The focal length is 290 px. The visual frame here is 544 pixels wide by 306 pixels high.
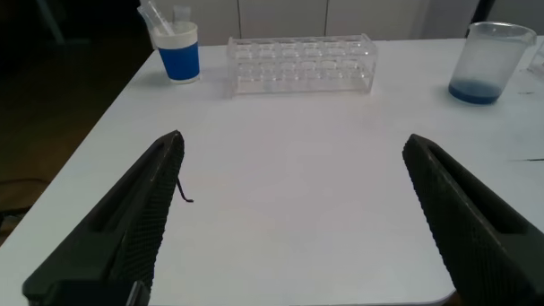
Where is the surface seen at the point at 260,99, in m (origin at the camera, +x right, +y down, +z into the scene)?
(-0.019, -0.089, 0.480)

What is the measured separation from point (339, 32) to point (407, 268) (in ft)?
4.189

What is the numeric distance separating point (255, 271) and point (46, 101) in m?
2.458

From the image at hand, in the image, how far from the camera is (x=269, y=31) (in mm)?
1365

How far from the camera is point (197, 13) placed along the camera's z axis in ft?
4.113

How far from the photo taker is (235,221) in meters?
0.296

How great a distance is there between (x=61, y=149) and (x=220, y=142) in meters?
1.678

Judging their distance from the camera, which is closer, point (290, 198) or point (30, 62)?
point (290, 198)

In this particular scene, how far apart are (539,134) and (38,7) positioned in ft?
12.889

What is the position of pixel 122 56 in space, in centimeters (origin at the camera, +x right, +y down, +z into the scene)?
(-137.4, -88.8, 261.2)

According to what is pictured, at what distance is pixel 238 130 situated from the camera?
414 mm

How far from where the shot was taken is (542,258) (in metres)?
0.065

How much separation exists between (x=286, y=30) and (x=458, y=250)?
141.7cm

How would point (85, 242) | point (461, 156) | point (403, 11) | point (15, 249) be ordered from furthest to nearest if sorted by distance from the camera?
point (403, 11)
point (461, 156)
point (15, 249)
point (85, 242)

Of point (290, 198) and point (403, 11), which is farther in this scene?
point (403, 11)

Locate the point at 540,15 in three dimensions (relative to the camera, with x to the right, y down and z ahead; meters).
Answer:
(1.340, -0.684, 1.462)

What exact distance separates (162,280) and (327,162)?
22.2 centimetres

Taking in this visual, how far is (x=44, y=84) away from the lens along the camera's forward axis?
87.95 inches

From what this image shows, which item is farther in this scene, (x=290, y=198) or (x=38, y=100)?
(x=38, y=100)

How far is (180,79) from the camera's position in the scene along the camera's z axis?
521 mm

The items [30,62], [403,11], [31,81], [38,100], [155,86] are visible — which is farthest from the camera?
[30,62]

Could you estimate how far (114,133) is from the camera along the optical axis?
1.362ft

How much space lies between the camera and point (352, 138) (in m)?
0.397
